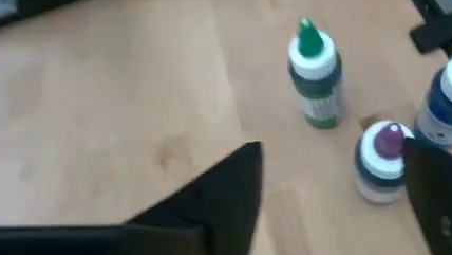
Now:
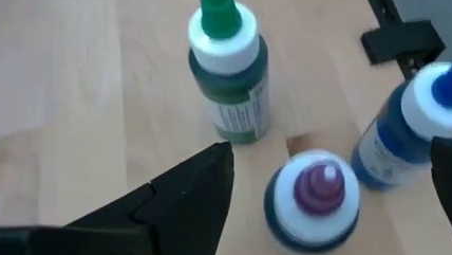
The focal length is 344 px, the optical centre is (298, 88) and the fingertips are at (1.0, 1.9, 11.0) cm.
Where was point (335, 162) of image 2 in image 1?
[398, 125]
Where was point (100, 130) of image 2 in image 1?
[225, 129]
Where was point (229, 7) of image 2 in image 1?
[316, 37]
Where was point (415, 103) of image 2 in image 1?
[449, 83]
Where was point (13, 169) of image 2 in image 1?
[175, 162]
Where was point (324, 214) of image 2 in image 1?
[395, 156]
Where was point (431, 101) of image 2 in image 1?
out of view
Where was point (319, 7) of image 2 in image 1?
[371, 15]
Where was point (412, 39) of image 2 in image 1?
out of view
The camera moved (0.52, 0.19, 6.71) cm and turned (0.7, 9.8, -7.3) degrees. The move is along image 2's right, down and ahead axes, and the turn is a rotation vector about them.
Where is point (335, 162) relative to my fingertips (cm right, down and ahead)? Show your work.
In image 1: (398, 125)
Lens distortion: small
Corrected for the turn = (398, 125) rotated by (-0.7, -9.8, 7.3) degrees = (331, 136)
Disparity in y = 136 - 162 = -26 px
Pixels from centre = 136 - 88 = 48 px
Depth = (focal length * move down - pixels from centre * move ahead) / disparity = (344 * 0.19 - 48 * 6.71) / (-26) = (65.36 - 322.08) / (-26) = -256.72 / (-26) = 9.9 cm
Right of the camera = (x - centre x) * depth / focal length = (335 - 298) * 9.9 / 344 = 1.1 cm
Down from the camera = (y - centre y) * depth / focal length = (162 - 88) * 9.9 / 344 = 2.1 cm
Offset = (right, down, depth) - fingertips = (1.1, 2.1, 9.9) - (1.0, 1.9, 11.0) = (0.1, 0.2, -1.1) cm
Between the fingers? yes
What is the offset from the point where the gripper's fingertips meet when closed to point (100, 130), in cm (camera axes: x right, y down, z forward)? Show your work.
In image 1: (225, 129)
Lens distortion: small
Corrected for the turn = (225, 129) rotated by (-0.7, -9.8, 7.3) degrees = (155, 122)
Disparity in x = 155 - 100 = 55 px
Pixels from centre = 155 - 298 = -143 px
Depth = (focal length * move right - pixels from centre * move ahead) / disparity = (344 * 0.52 - (-143) * 6.71) / 55 = (178.88 - (-959.53)) / 55 = 1138.41 / 55 = 20.7 cm
Right of the camera = (x - centre x) * depth / focal length = (100 - 298) * 20.7 / 344 = -11.9 cm
Down from the camera = (y - centre y) * depth / focal length = (130 - 88) * 20.7 / 344 = 2.5 cm
Offset = (right, down, depth) - fingertips = (-11.9, 2.5, 20.7) - (1.0, 1.9, 11.0) = (-12.9, 0.6, 9.7) cm
Between the fingers? no
